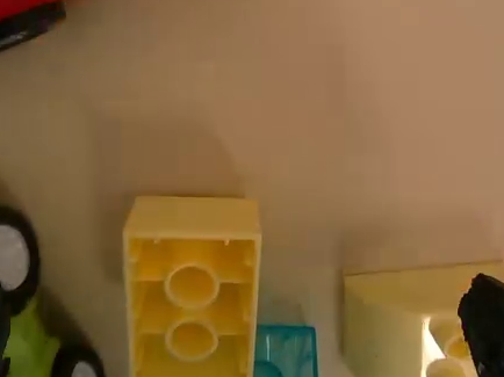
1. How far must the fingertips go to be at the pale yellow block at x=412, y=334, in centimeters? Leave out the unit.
6.1
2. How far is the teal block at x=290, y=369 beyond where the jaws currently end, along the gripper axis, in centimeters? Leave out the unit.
1.8
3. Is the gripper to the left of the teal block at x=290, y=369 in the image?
Yes.
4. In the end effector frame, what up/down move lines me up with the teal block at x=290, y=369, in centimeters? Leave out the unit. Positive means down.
4.4
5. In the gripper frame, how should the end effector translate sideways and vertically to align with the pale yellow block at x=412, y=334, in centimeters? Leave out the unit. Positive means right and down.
[5.1, 2.9]
